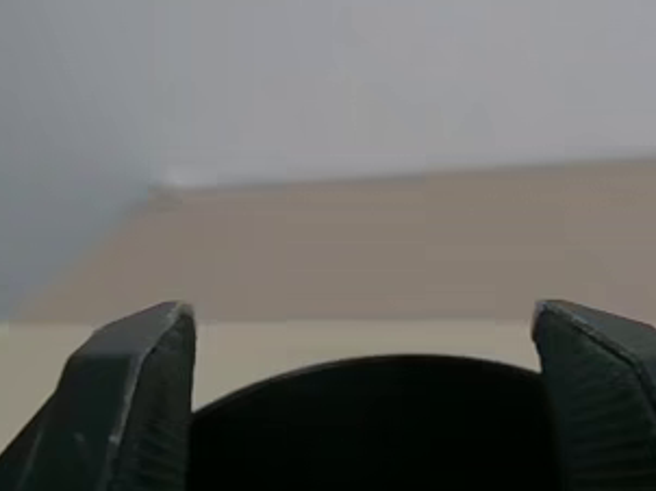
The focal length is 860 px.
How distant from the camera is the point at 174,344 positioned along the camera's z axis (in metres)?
0.088

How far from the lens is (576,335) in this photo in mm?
88

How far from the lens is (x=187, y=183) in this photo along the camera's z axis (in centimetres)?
65.7

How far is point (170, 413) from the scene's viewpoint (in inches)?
3.30

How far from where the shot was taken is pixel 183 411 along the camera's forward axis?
9.0cm

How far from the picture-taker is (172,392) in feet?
0.281

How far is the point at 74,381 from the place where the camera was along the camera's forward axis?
0.237ft
